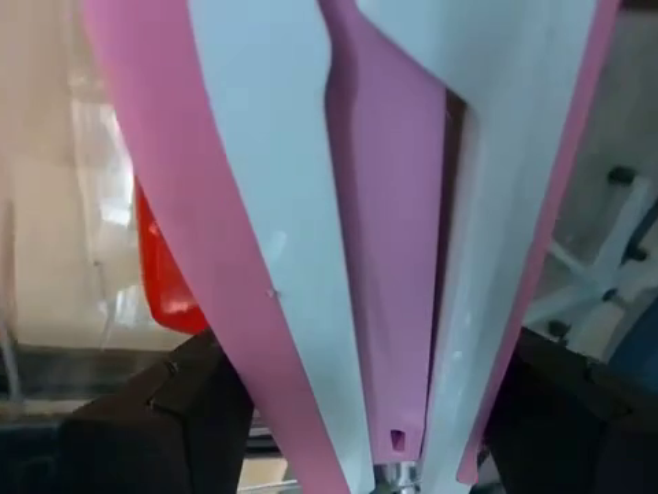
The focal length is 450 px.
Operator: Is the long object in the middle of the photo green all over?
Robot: No, it is pink and white.
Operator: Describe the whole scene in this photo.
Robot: A long pink and white object fills the middle of the view, between dark gripper fingers at the lower left and lower right. Behind it on the left is a shiny red object near some clear, glossy material. The background on the right is blurry, with pale bars, black ends and a dark blue shape.
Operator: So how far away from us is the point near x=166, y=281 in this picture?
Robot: 7.4 inches, roughly.
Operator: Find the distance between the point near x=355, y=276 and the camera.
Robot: Its depth is about 2.3 inches.
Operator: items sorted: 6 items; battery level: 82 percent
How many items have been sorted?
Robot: 6 items have been sorted.
